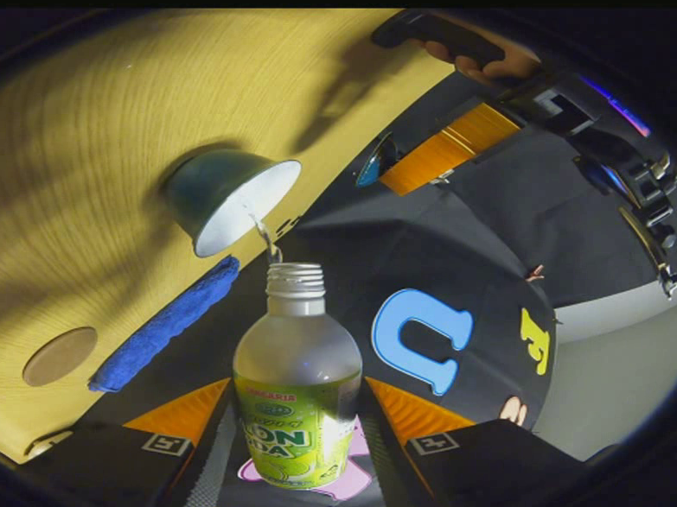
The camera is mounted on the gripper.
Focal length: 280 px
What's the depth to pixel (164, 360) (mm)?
Roughly 451 millimetres from the viewpoint.
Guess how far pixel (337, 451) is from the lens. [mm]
110 millimetres.
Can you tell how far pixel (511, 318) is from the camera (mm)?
Pixel (511, 318) sits about 763 millimetres away.
